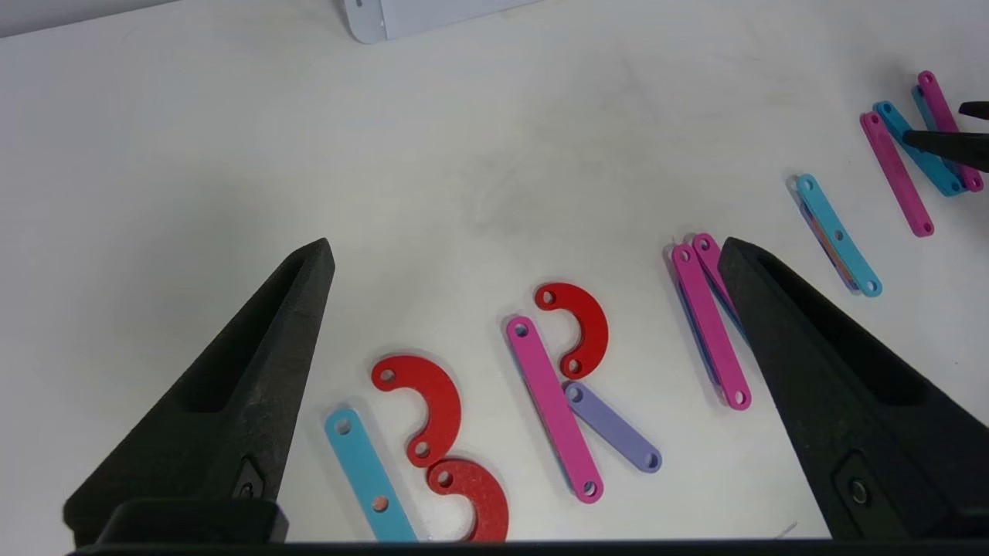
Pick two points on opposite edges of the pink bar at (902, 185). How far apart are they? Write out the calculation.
True size ~ 12.6 cm
Endpoints: (867, 113), (926, 235)
Size in the image = sqrt((926 - 867)**2 + (235 - 113)**2) = 136 px
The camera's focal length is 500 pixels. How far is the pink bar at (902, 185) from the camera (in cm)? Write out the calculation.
Distance from the camera = focal length * true size / size in the image = 500 * 12.6 / 136 = 46.3 cm
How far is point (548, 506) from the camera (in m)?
0.326
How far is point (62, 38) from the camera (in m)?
0.316
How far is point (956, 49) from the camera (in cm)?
53.1
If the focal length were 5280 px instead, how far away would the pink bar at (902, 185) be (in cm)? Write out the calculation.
Distance from the camera = focal length * true size / size in the image = 5280 * 12.6 / 136 = 489.2 cm
